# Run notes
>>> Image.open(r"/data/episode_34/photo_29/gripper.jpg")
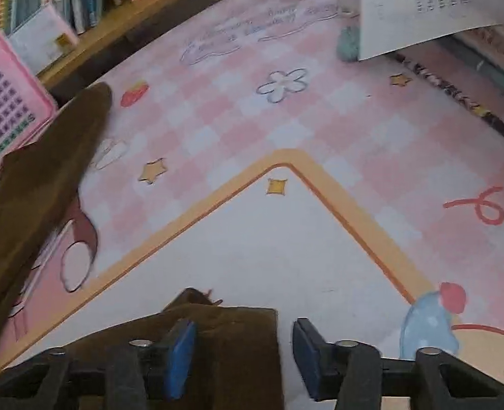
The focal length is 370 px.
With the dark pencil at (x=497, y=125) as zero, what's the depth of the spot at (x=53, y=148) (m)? 0.154 m behind.
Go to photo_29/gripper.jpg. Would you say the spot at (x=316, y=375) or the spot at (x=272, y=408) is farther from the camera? The spot at (x=272, y=408) is deeper.
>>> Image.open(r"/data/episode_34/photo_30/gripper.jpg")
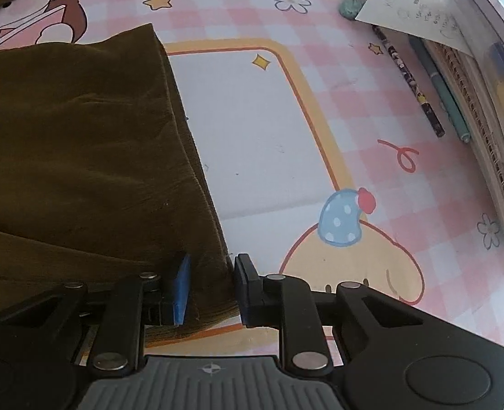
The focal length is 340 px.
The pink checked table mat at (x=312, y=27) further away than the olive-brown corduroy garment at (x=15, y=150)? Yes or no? yes
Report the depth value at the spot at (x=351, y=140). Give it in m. The spot at (x=351, y=140) sits about 0.226 m away.
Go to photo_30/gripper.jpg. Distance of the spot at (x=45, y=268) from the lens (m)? Roughly 0.130 m from the viewpoint.
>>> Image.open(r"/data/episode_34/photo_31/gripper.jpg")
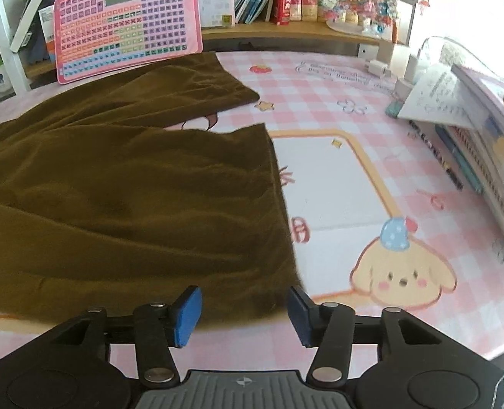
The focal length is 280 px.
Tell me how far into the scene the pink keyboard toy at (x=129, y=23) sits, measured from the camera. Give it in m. Looks like 0.451 m.
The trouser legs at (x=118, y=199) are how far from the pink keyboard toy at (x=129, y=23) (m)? That's roughly 0.439 m.
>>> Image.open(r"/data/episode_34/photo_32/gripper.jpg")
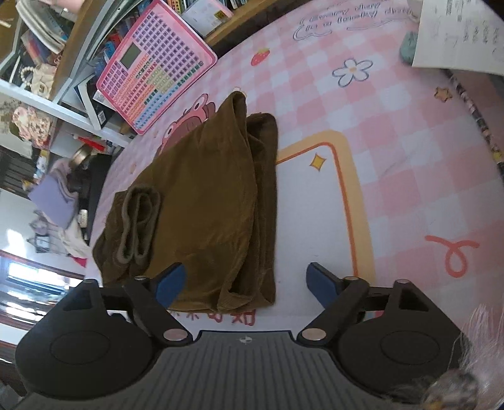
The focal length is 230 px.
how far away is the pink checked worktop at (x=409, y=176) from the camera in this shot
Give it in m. Roughly 0.127 m from the viewpoint.
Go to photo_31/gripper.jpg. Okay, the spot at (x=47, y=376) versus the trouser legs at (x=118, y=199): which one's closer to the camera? That's the spot at (x=47, y=376).
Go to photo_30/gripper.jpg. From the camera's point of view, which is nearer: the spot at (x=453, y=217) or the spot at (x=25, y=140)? The spot at (x=25, y=140) is closer.
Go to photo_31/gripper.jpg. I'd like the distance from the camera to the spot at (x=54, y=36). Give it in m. I'd estimate 0.418 m.
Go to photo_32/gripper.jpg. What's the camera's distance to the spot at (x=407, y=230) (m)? Looks like 0.119 m.
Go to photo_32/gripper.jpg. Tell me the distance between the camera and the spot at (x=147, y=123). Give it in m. Roughly 0.549 m.
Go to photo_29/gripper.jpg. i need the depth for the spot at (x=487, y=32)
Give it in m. About 0.208 m.
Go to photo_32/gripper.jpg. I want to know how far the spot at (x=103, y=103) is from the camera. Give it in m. It's about 0.544 m away.
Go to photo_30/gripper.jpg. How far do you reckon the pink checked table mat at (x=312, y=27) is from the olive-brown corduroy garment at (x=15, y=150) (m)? approx 0.257 m
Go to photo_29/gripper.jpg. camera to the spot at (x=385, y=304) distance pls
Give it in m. 0.174 m or so.
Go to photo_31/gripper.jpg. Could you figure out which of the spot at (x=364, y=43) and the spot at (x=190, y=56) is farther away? The spot at (x=364, y=43), I'd say.
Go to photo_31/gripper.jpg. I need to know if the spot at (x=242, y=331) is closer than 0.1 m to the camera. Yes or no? no
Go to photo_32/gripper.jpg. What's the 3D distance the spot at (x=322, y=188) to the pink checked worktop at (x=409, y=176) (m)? They're about 0.067 m apart.
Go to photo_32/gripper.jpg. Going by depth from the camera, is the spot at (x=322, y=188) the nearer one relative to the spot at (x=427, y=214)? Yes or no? no
